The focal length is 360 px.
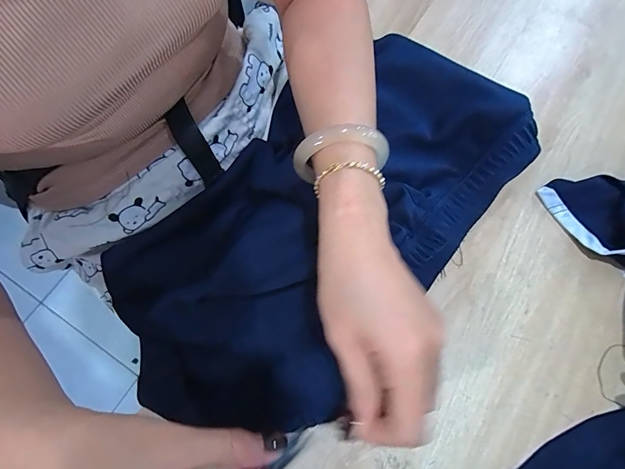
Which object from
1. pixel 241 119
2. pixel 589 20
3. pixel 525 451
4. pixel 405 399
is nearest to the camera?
pixel 405 399

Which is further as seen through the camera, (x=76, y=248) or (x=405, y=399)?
(x=76, y=248)

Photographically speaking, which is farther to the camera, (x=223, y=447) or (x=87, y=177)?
(x=87, y=177)

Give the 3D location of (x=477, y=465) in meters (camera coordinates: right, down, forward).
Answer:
(0.126, 0.177, 0.272)

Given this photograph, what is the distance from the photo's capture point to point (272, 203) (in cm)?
34.0

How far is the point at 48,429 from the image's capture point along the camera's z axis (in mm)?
188

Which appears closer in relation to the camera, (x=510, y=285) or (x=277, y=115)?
(x=510, y=285)

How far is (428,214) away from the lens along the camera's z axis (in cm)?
31.2

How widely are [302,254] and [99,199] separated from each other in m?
0.199

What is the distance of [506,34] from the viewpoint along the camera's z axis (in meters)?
0.417

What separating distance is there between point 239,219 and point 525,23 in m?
0.406

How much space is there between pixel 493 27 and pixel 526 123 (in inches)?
6.94

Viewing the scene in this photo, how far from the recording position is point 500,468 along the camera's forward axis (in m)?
0.271

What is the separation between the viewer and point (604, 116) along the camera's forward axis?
37.6cm

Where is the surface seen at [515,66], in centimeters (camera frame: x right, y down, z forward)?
(23.0, -19.1, 40.3)

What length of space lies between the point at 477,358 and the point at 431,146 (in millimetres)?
194

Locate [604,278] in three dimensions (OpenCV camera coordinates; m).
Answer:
(0.265, 0.040, 0.322)

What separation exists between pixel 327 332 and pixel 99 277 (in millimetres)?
311

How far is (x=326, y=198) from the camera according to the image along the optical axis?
23.4 centimetres

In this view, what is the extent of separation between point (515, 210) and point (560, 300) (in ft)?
0.294

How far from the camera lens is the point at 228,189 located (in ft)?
1.220

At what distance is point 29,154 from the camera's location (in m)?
0.304

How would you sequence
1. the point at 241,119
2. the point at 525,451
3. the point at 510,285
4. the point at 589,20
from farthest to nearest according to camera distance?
the point at 589,20 > the point at 241,119 > the point at 510,285 > the point at 525,451
